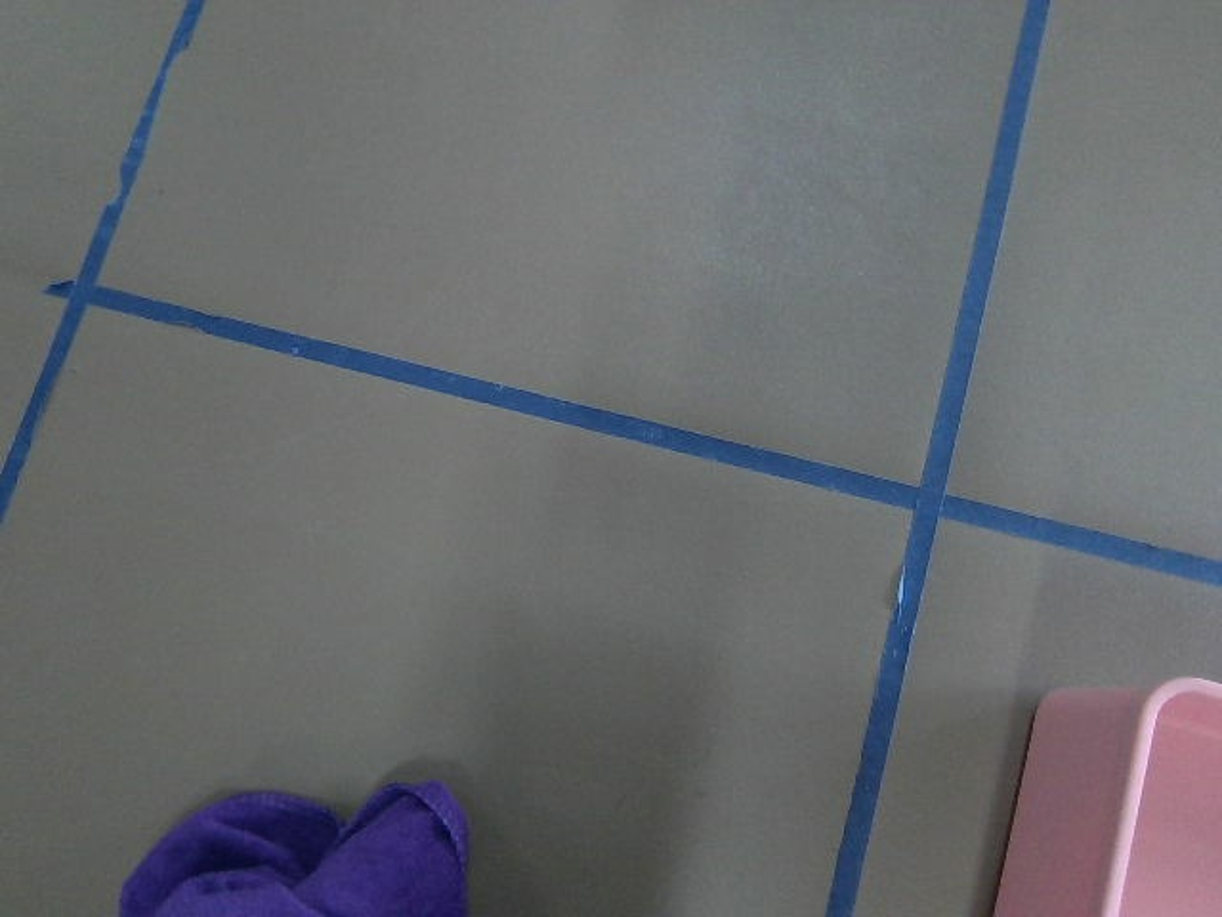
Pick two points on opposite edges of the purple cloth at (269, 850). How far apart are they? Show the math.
Real size ≈ 13.1 cm
Edges: (153, 850), (466, 850)
Size in pixels = 466 − 153 = 313 px
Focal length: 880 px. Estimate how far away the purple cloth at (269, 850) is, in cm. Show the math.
Depth = focal length × real size ÷ size in pixels = 880 × 13.1 ÷ 313 = 36.8 cm
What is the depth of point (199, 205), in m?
0.424
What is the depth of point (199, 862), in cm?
35.6
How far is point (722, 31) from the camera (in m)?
0.419
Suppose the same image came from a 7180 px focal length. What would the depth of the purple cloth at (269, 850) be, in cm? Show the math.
Depth = focal length × real size ÷ size in pixels = 7180 × 13.1 ÷ 313 = 300.5 cm
